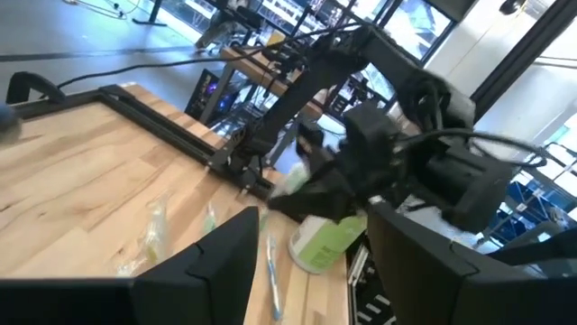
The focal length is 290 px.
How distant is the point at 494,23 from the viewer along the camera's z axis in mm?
3935

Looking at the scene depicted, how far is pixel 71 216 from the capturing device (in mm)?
437

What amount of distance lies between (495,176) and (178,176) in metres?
0.58

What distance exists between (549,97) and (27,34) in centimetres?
549.9

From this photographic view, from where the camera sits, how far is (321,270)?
0.63 metres

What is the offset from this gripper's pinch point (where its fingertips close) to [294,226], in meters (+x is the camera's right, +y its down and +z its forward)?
(0.000, 0.134, 0.627)

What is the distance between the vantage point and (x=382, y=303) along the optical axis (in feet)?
2.66

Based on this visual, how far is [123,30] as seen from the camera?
3622mm

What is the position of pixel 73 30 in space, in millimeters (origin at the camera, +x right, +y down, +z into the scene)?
(-2168, -1349, 2885)

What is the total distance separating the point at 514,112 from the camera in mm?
3793

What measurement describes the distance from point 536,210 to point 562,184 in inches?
16.71

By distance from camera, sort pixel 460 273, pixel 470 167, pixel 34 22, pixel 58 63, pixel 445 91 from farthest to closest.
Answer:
pixel 34 22, pixel 58 63, pixel 445 91, pixel 470 167, pixel 460 273

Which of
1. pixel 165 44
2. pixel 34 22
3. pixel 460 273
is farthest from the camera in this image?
pixel 165 44

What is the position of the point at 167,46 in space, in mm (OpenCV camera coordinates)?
(-1704, -1642, 4014)

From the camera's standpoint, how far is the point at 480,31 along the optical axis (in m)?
4.03

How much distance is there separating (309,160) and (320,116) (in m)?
1.69

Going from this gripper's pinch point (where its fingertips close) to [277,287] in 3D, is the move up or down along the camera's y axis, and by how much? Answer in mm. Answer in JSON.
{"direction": "down", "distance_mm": 210}

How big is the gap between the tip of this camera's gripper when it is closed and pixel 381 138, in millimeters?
177

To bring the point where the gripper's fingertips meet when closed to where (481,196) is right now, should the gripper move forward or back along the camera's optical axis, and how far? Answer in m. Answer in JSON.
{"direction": "forward", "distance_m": 0.152}

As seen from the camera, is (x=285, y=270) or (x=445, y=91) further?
(x=285, y=270)

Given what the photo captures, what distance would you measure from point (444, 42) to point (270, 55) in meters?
3.47

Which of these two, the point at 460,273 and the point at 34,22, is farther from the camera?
the point at 34,22

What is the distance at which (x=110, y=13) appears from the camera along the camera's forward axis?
3.81 metres

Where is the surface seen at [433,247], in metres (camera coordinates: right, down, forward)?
(0.035, 0.020, 0.071)

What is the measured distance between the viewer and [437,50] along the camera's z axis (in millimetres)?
4291

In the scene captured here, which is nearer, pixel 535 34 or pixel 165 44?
pixel 535 34

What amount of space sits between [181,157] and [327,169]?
0.51 metres
